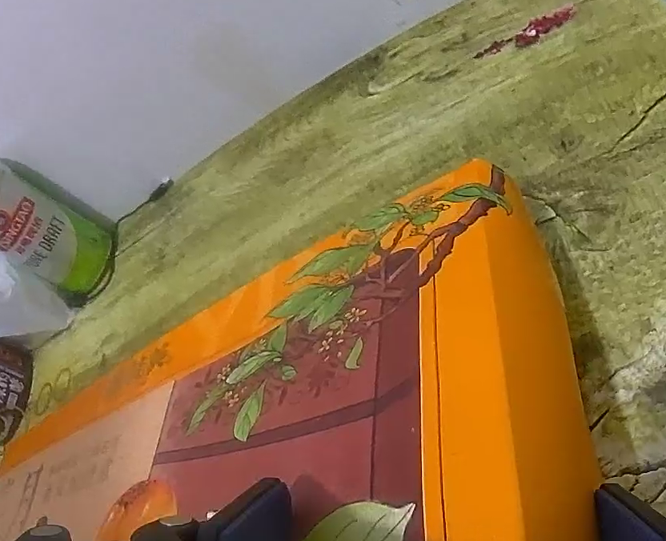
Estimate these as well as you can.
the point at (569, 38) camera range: 30.8 cm
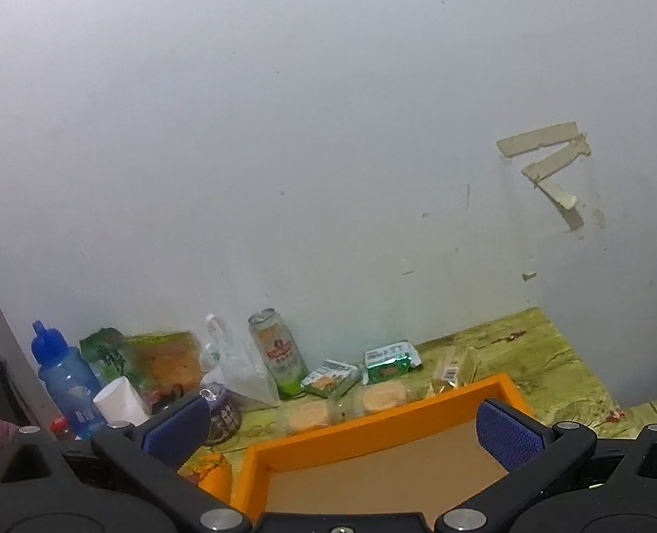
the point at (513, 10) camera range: 56.0 cm
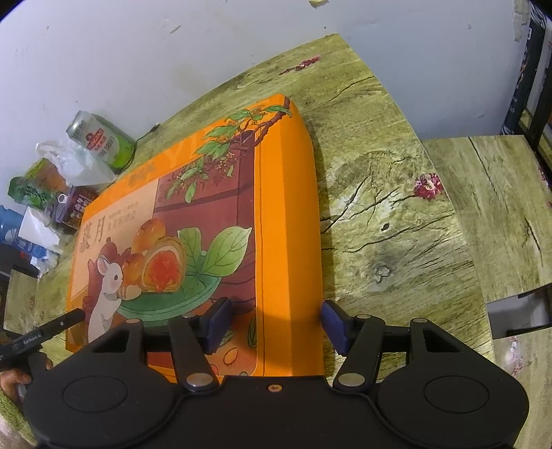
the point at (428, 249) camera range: 17.0 cm
